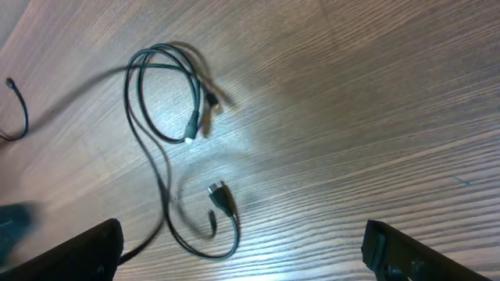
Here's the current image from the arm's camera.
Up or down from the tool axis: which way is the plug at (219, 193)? It's down in the gripper's frame.
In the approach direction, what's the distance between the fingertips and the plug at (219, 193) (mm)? Around 222 millimetres to go.
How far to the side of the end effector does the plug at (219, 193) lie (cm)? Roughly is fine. About 4 centimetres to the left.
